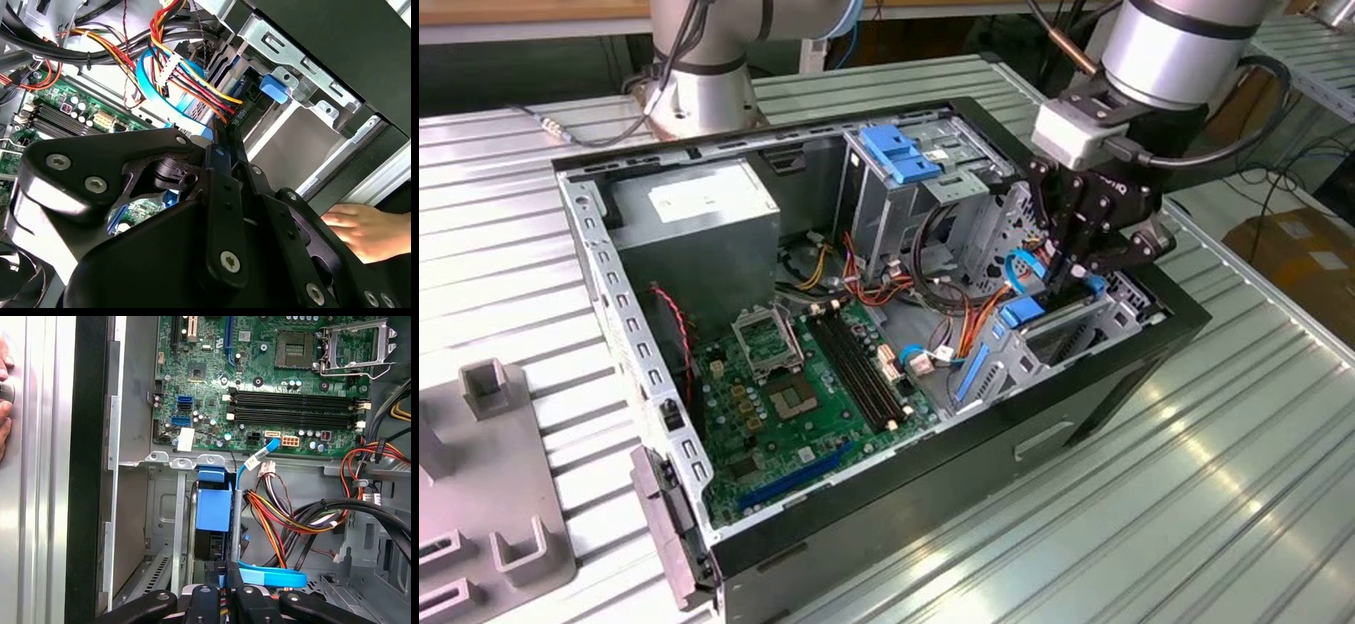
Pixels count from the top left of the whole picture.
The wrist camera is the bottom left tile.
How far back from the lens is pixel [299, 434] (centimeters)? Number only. 28.5
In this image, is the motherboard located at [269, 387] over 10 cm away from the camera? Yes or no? Yes.
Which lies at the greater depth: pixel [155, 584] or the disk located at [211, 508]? pixel [155, 584]
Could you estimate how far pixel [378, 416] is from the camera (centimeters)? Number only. 27.9
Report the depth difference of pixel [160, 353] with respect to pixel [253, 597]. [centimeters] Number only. 19.2
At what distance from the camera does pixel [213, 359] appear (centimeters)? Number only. 29.5
